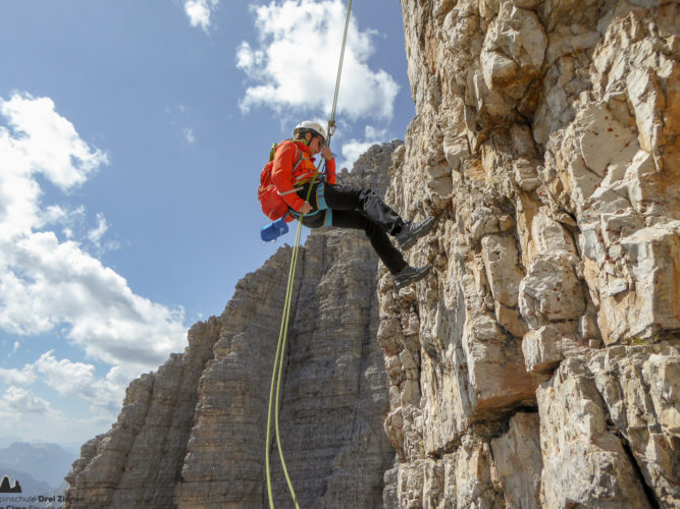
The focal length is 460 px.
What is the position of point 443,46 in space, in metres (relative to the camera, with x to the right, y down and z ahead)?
(1.59, -3.18, 7.04)

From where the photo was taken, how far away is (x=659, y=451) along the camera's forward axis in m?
3.21

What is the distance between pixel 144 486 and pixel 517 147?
104 feet

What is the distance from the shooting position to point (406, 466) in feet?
32.2

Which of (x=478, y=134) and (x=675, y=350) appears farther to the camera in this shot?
(x=478, y=134)

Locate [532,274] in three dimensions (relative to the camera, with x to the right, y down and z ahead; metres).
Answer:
(1.91, 0.20, 4.57)

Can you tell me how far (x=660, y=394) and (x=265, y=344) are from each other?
33056mm

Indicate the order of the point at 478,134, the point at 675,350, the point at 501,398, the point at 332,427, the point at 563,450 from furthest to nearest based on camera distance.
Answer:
1. the point at 332,427
2. the point at 478,134
3. the point at 501,398
4. the point at 563,450
5. the point at 675,350

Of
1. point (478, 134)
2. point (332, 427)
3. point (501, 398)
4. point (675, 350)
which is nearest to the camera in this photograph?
point (675, 350)

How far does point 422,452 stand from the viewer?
9.36 meters

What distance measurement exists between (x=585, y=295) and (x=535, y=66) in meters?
2.49

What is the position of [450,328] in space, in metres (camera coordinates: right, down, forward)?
(1.64, 1.10, 6.88)

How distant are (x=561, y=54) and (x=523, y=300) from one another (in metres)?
2.58

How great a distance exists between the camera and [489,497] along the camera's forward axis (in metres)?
5.53

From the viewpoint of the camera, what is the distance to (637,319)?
352 centimetres

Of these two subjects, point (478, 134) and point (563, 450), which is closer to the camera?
point (563, 450)

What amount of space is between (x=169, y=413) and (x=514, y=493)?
3094cm

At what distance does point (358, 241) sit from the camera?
37984 mm

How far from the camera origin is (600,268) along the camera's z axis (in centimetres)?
396

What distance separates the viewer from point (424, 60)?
8731 millimetres

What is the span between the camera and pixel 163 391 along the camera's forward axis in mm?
31982

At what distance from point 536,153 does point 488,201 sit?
0.78m

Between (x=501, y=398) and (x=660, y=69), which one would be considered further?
(x=501, y=398)
